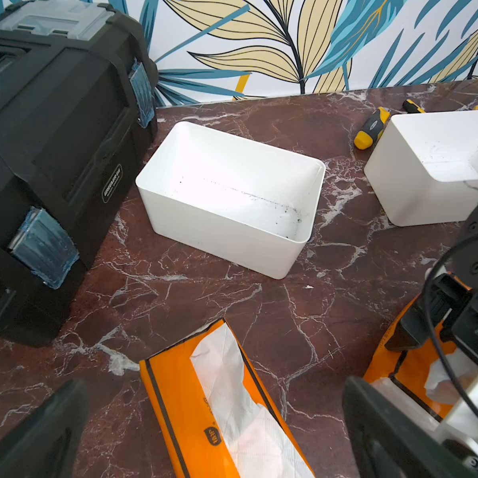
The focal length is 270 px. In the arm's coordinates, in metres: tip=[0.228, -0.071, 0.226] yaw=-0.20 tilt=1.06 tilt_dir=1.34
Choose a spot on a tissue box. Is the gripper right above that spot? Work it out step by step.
Tissue box: pixel (226, 433)
Where the gripper would land: (204, 412)
Gap right in the image ≈ 0.017 m
Gap up in the image ≈ -0.014 m
Image right, in the arm's axes = (cos(yaw), sin(yaw)) = (cos(-0.20), sin(-0.20)) = (0.980, -0.199)
Image up, in the arm's axes = (-sin(yaw), cos(yaw)) = (0.199, 0.980)
Move = gap right · image right + gap up · image up = 0.017 · (0.980, -0.199) + (-0.014) · (0.199, 0.980) = (0.014, -0.017) m
Goal = tip + move = (0.228, -0.071) + (0.014, -0.017) = (0.242, -0.088) m
Length of the move = √(0.014² + (-0.017)²) = 0.022 m
Lined up (within 0.02 m)? 0.022 ≥ 0.02, so no
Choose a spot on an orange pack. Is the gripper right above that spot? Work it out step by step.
Orange pack: pixel (199, 453)
Where the gripper would land: (204, 412)
Gap right in the image ≈ -0.003 m
Gap up in the image ≈ -0.025 m
Image right, in the arm's axes = (cos(yaw), sin(yaw)) = (cos(-0.20), sin(-0.20)) = (0.980, -0.199)
Image up, in the arm's axes = (-sin(yaw), cos(yaw)) = (0.199, 0.980)
Move = gap right · image right + gap up · image up = -0.003 · (0.980, -0.199) + (-0.025) · (0.199, 0.980) = (-0.008, -0.024) m
Goal = tip + move = (0.228, -0.071) + (-0.008, -0.024) = (0.220, -0.095) m
Length of the move = √((-0.008)² + (-0.024)²) = 0.025 m
Lined up (within 0.02 m)? 0.025 ≥ 0.02, so no
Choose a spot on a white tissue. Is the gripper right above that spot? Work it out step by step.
White tissue: pixel (263, 452)
Where the gripper would land: (204, 412)
Gap right in the image ≈ 0.045 m
Gap up in the image ≈ -0.025 m
Image right, in the arm's axes = (cos(yaw), sin(yaw)) = (cos(-0.20), sin(-0.20)) = (0.980, -0.199)
Image up, in the arm's axes = (-sin(yaw), cos(yaw)) = (0.199, 0.980)
Move = gap right · image right + gap up · image up = 0.045 · (0.980, -0.199) + (-0.025) · (0.199, 0.980) = (0.039, -0.033) m
Goal = tip + move = (0.228, -0.071) + (0.039, -0.033) = (0.267, -0.104) m
Length of the move = √(0.039² + (-0.033)²) = 0.051 m
Lined up (within 0.02 m)? 0.051 ≥ 0.02, so no
